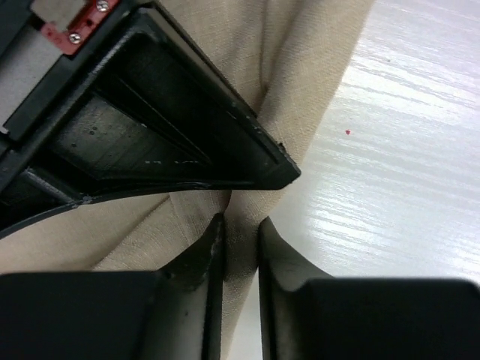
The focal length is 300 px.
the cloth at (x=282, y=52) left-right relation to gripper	Right.
